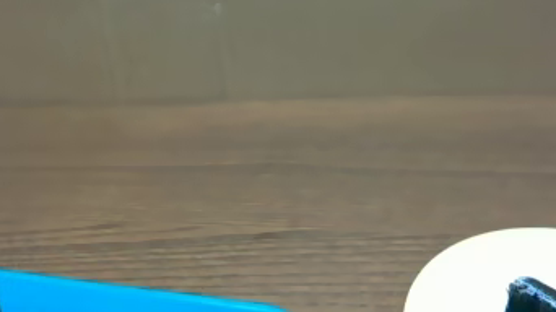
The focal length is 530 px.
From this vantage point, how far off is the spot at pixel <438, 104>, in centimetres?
The spot at pixel <438, 104> sits about 60.1 centimetres away.
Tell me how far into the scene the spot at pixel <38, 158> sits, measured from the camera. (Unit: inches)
Looks like 22.4 inches.
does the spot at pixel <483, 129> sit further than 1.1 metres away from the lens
No.
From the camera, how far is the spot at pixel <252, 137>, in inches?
Depth: 22.5 inches.
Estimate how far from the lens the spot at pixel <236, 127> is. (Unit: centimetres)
Depth: 59.4 centimetres.
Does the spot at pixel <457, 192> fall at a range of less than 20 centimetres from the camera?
No.
